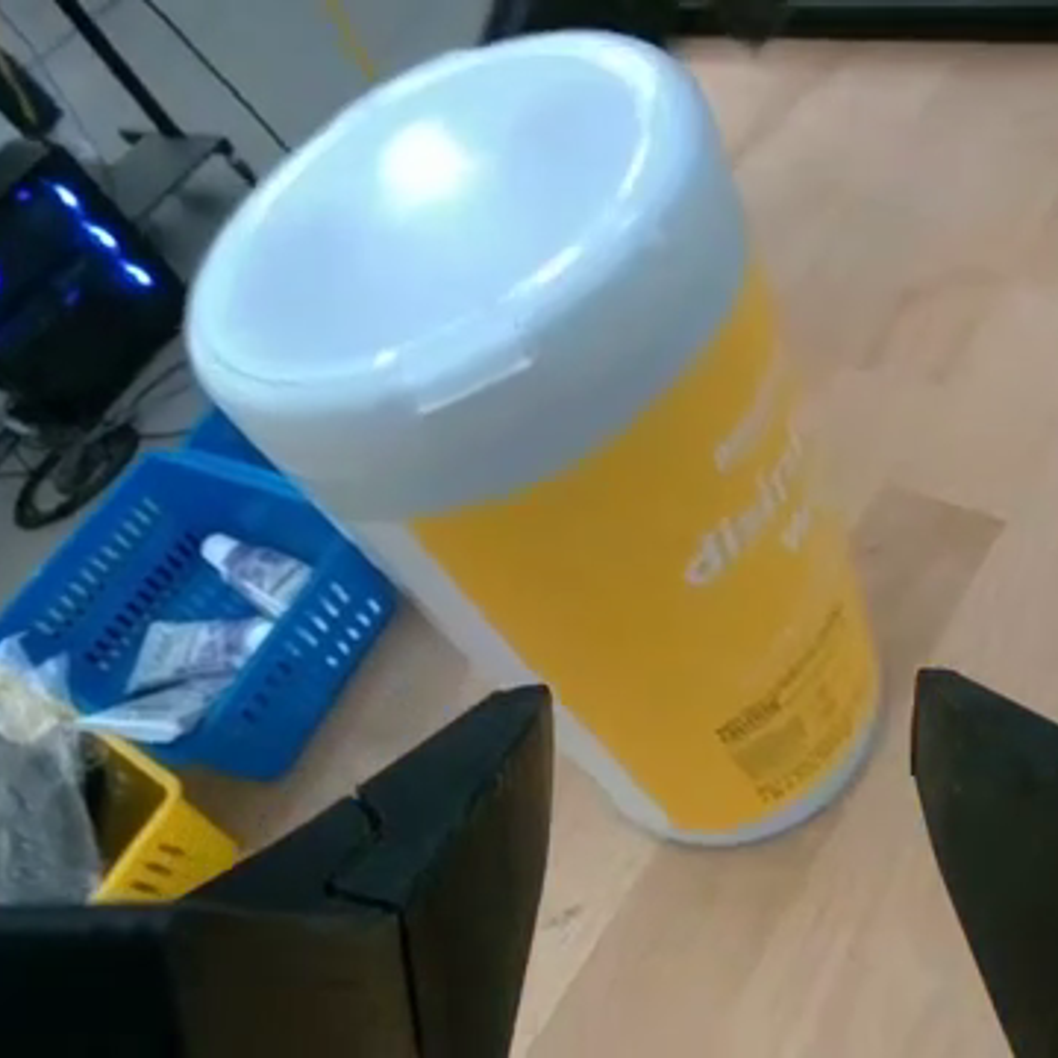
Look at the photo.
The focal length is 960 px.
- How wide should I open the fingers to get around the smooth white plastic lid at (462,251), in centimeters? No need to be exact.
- Roughly 10 centimeters
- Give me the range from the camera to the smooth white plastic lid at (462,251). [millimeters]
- Roughly 151 millimeters
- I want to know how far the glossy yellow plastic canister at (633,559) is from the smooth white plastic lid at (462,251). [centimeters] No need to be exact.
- Roughly 7 centimeters
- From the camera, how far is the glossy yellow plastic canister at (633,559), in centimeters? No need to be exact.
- Roughly 19 centimeters
